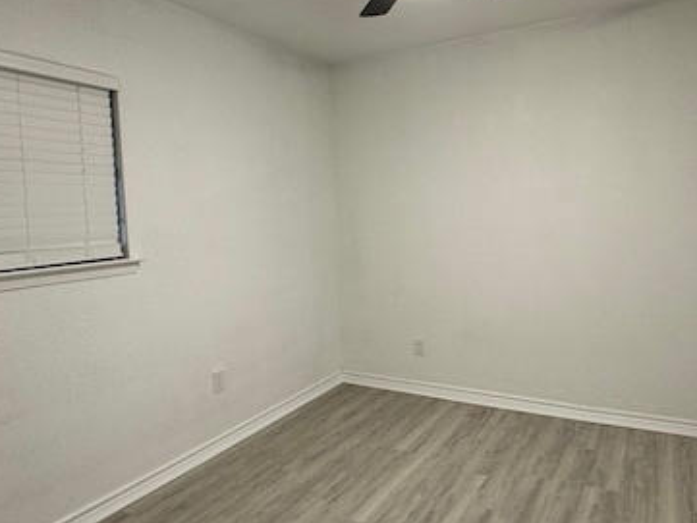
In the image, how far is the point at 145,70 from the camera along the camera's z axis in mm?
2578

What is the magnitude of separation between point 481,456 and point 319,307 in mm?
1598

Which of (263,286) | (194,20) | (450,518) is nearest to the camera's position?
(450,518)

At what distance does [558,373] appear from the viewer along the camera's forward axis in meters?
3.06

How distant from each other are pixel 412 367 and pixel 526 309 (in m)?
0.97

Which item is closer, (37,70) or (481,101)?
(37,70)

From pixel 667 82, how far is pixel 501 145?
0.99 metres

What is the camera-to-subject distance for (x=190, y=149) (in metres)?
2.82

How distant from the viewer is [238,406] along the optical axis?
10.2 ft

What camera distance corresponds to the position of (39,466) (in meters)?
2.26

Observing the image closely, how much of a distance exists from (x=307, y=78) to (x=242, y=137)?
81 centimetres

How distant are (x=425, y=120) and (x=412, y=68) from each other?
0.38 metres

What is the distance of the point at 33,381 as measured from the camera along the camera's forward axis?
2230mm

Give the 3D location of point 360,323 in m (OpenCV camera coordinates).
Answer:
(0.12, 0.46, 3.88)

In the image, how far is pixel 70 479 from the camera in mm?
2363

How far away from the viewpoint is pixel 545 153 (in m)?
2.95

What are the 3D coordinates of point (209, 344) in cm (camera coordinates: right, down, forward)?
(-75, 45, 294)

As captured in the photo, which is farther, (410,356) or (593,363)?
(410,356)

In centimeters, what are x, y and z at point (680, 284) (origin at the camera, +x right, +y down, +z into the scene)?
(187, 13, 261)

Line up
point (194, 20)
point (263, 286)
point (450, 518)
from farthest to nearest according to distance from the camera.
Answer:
point (263, 286) > point (194, 20) > point (450, 518)

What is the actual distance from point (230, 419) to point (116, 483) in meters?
0.68

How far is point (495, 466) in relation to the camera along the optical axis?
2552 mm

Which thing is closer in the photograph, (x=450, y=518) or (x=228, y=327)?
(x=450, y=518)
